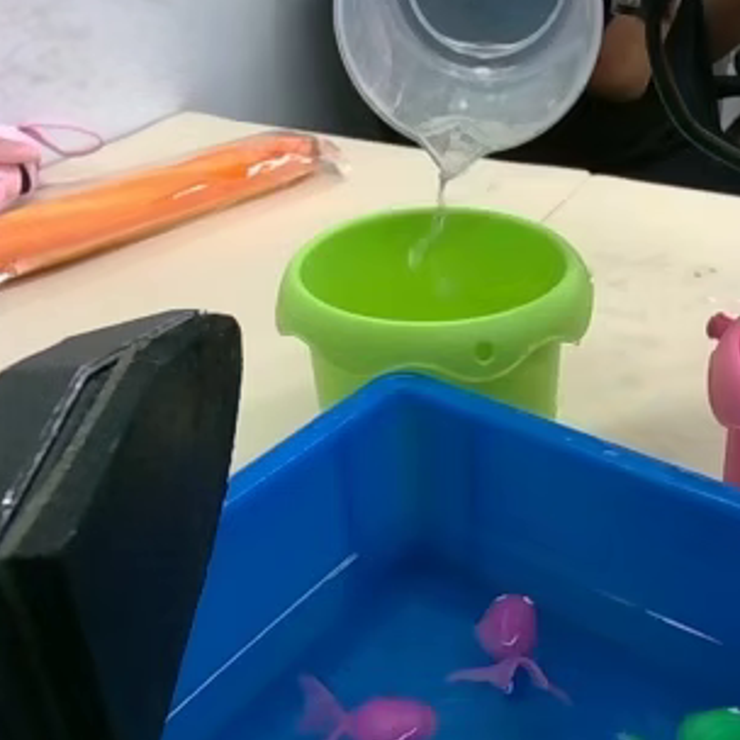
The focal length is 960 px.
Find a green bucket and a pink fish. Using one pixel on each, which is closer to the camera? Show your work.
Green bucket: at (468, 339), depth ~ 31.4 cm
Pink fish: at (388, 724), depth ~ 26.9 cm
Depths: 26.9 < 31.4
Closer: pink fish
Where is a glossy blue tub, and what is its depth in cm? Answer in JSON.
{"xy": [690, 595], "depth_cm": 26.8}
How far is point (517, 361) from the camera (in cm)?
32.2
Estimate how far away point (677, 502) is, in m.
0.260
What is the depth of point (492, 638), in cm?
29.2
